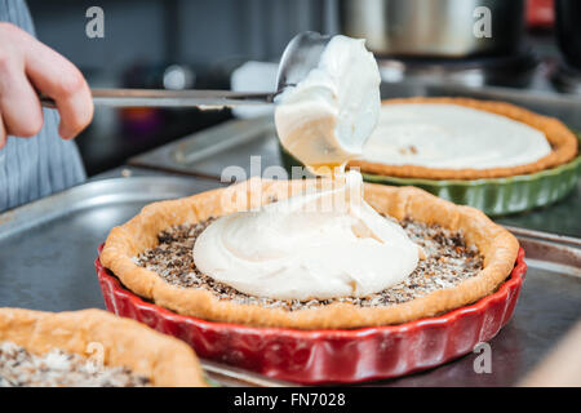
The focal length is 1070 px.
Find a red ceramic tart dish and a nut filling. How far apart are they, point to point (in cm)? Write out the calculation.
Red ceramic tart dish: pixel (328, 346), depth: about 62.7 cm
Nut filling: pixel (416, 285), depth: about 69.4 cm
Offset across the image: about 6.7 cm
Depth offset = 69.4 - 62.7 = 6.7 cm
Distance = sqrt(offset across the image^2 + depth offset^2) = sqrt(6.7^2 + 6.7^2) = 9.5 cm
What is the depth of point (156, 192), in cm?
95.0
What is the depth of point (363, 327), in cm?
63.5
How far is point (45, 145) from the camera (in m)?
0.94
